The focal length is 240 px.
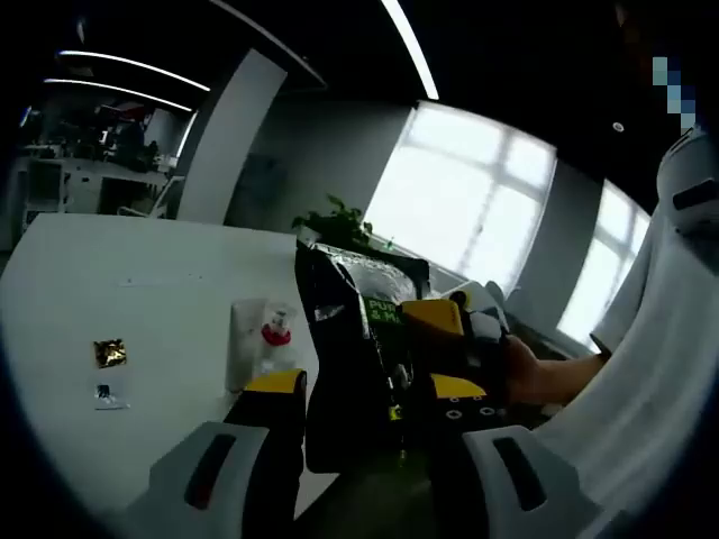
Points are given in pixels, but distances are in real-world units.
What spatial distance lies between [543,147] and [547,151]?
0.210 feet

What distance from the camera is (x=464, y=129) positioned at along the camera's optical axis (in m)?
2.199

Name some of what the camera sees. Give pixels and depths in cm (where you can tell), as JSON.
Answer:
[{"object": "small gold packet", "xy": [109, 353]}, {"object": "green label", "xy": [384, 314]}, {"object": "tiny clear sachet", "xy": [103, 393]}, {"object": "white table", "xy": [135, 280]}, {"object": "potted plant", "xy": [335, 224], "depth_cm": 103.2}]

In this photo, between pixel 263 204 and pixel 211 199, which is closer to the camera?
pixel 211 199

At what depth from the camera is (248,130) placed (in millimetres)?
2350

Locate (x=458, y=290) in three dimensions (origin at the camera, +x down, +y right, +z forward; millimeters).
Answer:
(24, 108, 261)

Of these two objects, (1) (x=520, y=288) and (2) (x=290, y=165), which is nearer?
(1) (x=520, y=288)

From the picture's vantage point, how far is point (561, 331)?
177.1 centimetres

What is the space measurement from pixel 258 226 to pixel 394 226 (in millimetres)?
1975

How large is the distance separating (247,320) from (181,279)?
44.1 cm

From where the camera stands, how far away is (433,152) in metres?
2.359

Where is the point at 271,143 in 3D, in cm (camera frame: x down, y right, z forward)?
(-193.7, -144.0, 307.9)

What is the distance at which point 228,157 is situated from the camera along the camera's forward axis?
2314 mm

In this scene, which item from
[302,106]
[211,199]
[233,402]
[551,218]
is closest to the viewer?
[233,402]

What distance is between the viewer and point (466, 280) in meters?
2.273

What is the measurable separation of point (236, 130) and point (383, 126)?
1803 millimetres

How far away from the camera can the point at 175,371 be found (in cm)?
26.7

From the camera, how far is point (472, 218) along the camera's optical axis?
223.5cm
